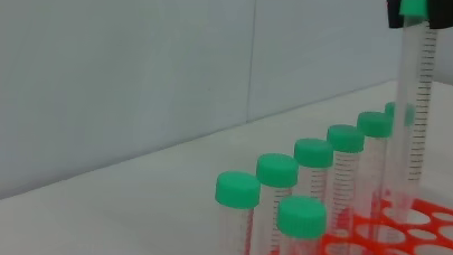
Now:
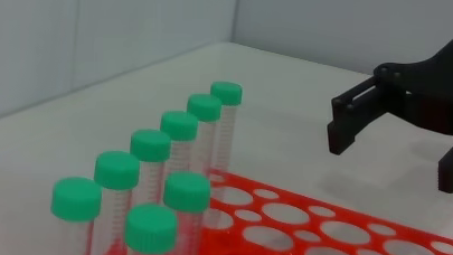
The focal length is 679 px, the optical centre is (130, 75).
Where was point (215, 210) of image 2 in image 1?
[387, 227]
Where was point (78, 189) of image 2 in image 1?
[238, 180]
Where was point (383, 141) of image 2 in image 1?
out of view
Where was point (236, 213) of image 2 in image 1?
[410, 231]
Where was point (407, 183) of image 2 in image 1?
out of view
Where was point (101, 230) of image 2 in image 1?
[262, 225]
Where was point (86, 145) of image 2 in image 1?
hidden
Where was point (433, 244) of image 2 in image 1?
out of view
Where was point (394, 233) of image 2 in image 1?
out of view
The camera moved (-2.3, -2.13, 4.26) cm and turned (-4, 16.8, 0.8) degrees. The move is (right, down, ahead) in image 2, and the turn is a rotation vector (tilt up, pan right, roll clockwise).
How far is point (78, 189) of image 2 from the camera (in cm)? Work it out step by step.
Same point in image 1: (238, 180)
Lens distortion: small
Corrected for the turn = (238, 180) rotated by (4, -16.8, -0.8) degrees = (38, 131)
Parallax in y = 131 − 189 = -58 px
Pixels from centre = 131 − 75 = 56 px
Depth = (focal length × move down − pixels from centre × move ahead) / parallax = (679 × (-2.13) − 56 × 4.26) / (-58) = (-1446.27 − 238.56) / (-58) = -1684.83 / (-58) = 29.0 cm
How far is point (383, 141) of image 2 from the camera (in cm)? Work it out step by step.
Same point in image 1: out of view, so can't triangulate
Depth by eye ≈ 70.9 cm
